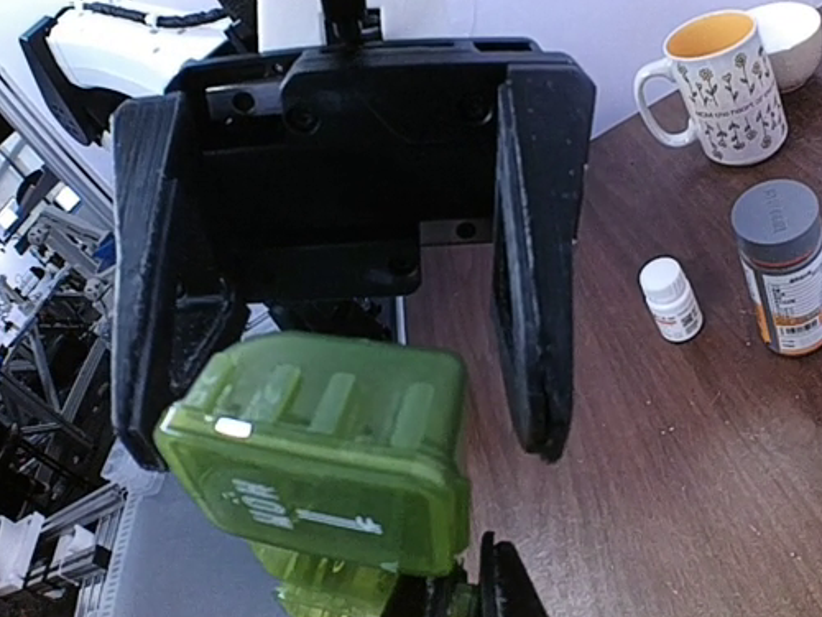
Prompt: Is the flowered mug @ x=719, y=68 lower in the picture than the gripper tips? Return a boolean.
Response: False.

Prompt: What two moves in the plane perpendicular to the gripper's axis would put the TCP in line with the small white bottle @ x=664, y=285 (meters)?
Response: The alignment correction needed for the small white bottle @ x=664, y=285 in the tool frame is 0.135 meters right and 0.065 meters down.

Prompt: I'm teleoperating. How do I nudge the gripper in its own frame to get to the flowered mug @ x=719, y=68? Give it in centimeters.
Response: Measured from the fingertips in the tool frame, the flowered mug @ x=719, y=68 lies 20.7 centimeters right, 7.4 centimeters up and 36.0 centimeters forward.

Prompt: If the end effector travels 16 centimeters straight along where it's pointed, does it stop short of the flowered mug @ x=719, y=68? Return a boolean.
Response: True

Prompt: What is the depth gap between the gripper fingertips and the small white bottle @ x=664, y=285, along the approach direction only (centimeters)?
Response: Close to 25.3 centimeters.

